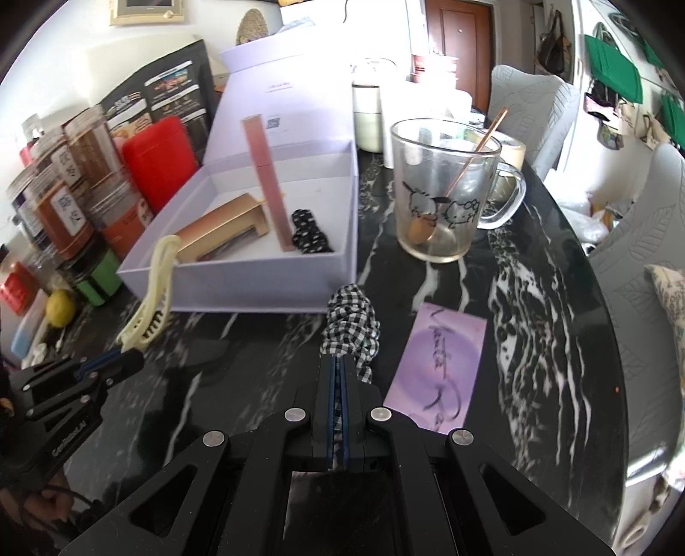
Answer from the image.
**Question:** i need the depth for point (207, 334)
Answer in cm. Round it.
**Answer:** 20

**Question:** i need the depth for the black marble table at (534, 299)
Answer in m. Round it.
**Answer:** 0.18

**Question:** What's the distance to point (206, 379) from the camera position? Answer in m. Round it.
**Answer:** 0.18

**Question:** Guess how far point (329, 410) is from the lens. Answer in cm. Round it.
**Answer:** 8

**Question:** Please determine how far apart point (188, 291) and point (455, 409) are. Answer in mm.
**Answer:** 217

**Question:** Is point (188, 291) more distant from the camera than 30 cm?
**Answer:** No

